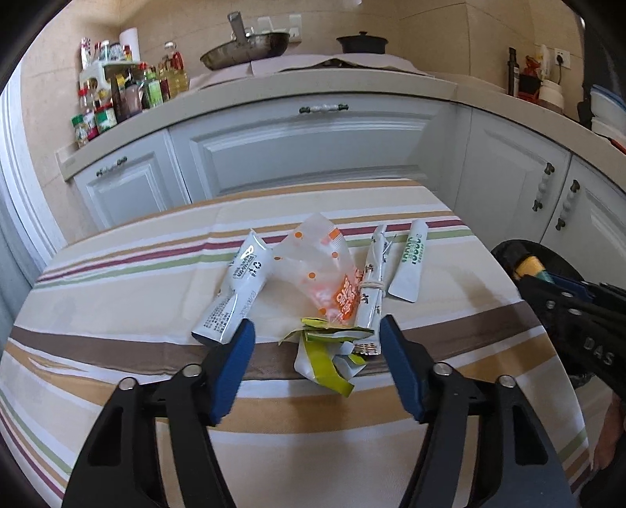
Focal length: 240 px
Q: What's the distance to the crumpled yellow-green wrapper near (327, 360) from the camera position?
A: approx. 0.124m
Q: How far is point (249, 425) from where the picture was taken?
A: approx. 0.111m
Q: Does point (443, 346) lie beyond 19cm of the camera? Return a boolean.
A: false
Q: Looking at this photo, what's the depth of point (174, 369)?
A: approx. 0.137m
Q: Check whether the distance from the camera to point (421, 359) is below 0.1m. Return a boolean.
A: true
